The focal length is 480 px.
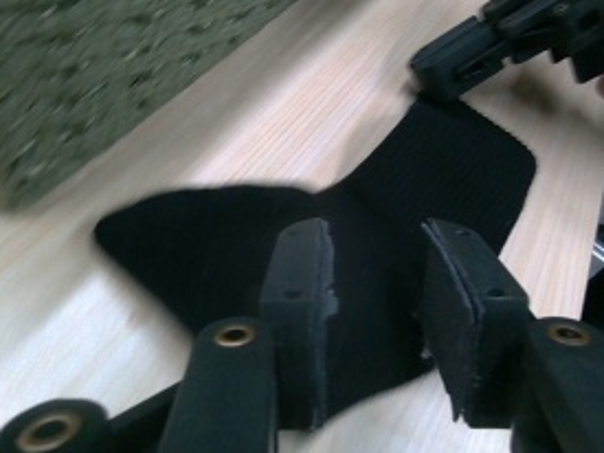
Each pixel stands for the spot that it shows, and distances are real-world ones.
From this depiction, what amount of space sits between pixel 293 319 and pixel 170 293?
8.5cm

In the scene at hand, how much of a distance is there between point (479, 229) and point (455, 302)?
0.450 feet

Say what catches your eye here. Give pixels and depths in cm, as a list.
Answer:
- sock (392, 185): 20.3 cm

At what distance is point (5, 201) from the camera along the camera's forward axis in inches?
5.59

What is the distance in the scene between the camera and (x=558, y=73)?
0.307 meters

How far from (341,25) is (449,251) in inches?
7.50

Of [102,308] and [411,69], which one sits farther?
[411,69]

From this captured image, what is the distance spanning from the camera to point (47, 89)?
126 mm

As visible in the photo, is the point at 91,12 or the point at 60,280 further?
the point at 60,280

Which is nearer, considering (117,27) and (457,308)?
(457,308)

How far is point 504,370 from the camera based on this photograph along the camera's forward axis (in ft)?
0.250

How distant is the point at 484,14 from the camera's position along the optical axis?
22.3 centimetres

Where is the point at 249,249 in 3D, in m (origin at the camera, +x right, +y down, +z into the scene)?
(-0.018, 0.008, 0.167)

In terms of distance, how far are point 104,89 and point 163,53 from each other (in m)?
0.026

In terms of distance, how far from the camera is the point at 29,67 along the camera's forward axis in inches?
4.57

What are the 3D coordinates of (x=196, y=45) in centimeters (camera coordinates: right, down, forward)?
(-3.9, -6.7, 17.9)

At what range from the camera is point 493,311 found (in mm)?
73

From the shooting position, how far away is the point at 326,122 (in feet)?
0.696
